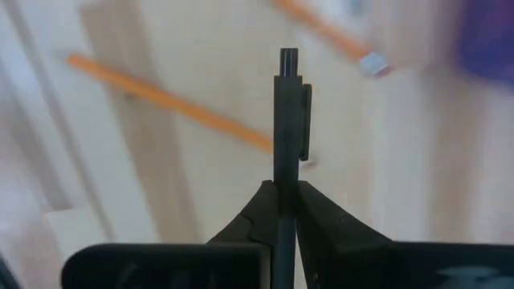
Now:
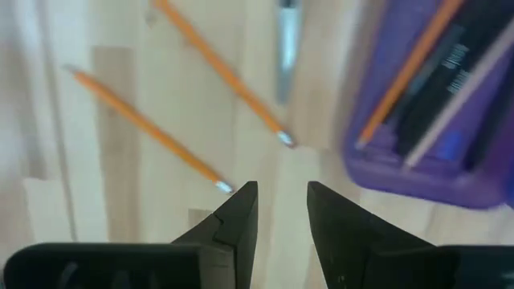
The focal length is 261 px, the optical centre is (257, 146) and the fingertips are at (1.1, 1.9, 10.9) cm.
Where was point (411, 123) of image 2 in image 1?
out of view
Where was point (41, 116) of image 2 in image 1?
[43, 131]
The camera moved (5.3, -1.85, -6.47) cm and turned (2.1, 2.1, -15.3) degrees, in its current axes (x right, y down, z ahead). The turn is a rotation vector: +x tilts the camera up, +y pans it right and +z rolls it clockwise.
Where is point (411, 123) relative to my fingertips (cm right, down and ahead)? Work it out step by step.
Match in image 1: out of view, so can't triangulate
Depth by eye ~ 22.0 cm
Right of the camera = (x - centre x) * depth / focal length = (411 - 257) * 22.0 / 261 = 13.0 cm
Down from the camera = (y - centre y) * depth / focal length = (123 - 146) * 22.0 / 261 = -1.9 cm
From the fingertips = (right, down, depth) - fingertips = (13.0, -1.9, 22.0) - (1.1, 1.9, 10.9) = (11.9, -3.8, 11.1) cm
Between the fingers? no
